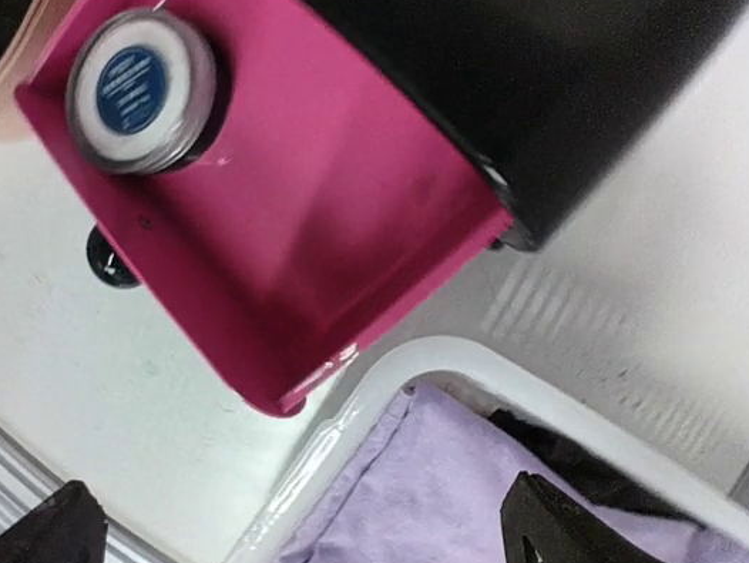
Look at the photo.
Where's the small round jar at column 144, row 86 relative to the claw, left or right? left
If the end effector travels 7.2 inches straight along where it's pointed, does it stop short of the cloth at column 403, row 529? no
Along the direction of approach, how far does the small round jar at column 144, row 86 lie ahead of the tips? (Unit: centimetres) 11.5 centimetres
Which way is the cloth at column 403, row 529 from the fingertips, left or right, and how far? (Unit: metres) right by 0.051 metres
